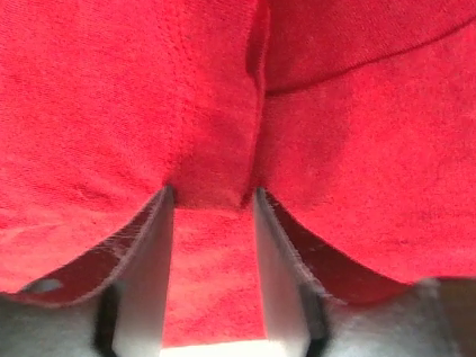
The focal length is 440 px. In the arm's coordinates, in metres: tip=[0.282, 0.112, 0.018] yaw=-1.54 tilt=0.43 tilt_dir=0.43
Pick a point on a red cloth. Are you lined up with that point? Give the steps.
Red cloth: at (351, 39)
Going straight down, the gripper lands at: (212, 201)
Error right in the picture ≈ 0.039 m
Error up in the picture ≈ 0.056 m
Picture right, in the arm's axes = (cos(yaw), sin(yaw)) = (cos(-1.54), sin(-1.54)) = (0.031, -1.000)
Picture up, in the arm's axes = (-sin(yaw), cos(yaw)) = (1.000, 0.031)
Move = error right × picture right + error up × picture up = 0.039 × (0.031, -1.000) + 0.056 × (1.000, 0.031) = (0.057, -0.037) m
Goal = tip + move = (0.282, 0.112) + (0.057, -0.037) = (0.339, 0.075) m
Distance to move = √(0.057² + (-0.037)²) = 0.068 m
Lined up (within 0.02 m)? 0.068 ≥ 0.02, so no
